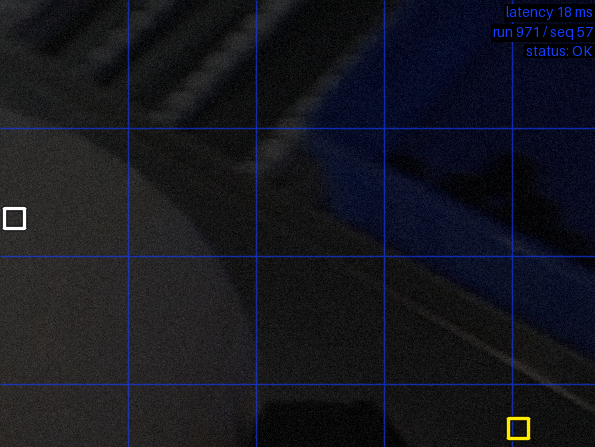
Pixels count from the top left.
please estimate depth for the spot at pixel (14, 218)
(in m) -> I'd estimate 0.10 m.
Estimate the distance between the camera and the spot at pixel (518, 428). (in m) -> It's roughly 1.15 m from the lens.
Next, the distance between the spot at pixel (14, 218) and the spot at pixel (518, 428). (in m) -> Close to 1.10 m.
